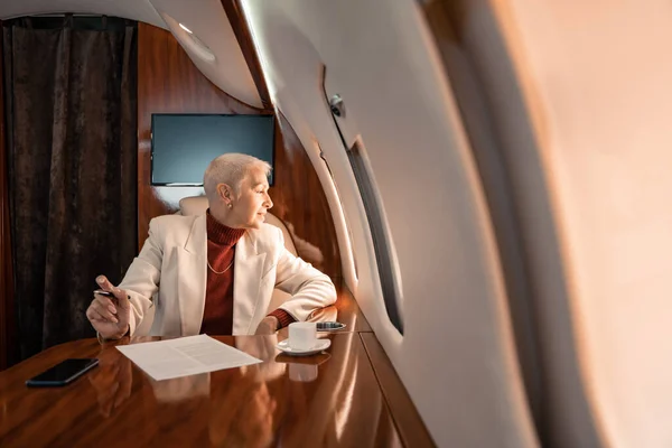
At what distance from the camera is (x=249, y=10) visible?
188 centimetres

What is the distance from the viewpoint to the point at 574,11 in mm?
505

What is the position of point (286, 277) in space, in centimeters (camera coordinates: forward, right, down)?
(260, -22, 24)

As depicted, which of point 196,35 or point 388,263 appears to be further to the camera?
point 196,35

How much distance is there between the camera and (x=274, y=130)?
12.1 feet

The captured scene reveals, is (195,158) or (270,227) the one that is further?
(195,158)

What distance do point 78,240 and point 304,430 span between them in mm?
3403

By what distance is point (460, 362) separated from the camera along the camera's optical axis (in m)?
0.73

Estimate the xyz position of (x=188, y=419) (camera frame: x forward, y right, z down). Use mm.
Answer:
(1108, -282, 374)

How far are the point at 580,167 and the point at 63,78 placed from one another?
4130 millimetres

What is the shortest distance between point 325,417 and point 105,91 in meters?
3.58

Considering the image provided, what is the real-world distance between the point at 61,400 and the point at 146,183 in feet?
8.46

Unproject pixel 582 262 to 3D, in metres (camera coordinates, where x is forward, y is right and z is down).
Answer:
(0.51, 0.22, 0.03)

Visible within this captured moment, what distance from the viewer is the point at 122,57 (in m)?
4.04

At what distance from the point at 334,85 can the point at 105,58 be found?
10.8 ft

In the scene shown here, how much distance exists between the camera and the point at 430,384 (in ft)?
3.08

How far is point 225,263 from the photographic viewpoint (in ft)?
8.05

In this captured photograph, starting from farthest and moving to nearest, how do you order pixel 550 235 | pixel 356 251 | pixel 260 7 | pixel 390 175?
pixel 356 251, pixel 260 7, pixel 390 175, pixel 550 235

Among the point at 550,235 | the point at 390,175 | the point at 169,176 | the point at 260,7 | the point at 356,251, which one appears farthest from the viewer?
the point at 169,176

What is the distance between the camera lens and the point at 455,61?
25.2 inches

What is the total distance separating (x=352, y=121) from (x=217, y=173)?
4.54ft

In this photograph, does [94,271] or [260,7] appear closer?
[260,7]

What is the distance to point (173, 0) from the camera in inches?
94.3
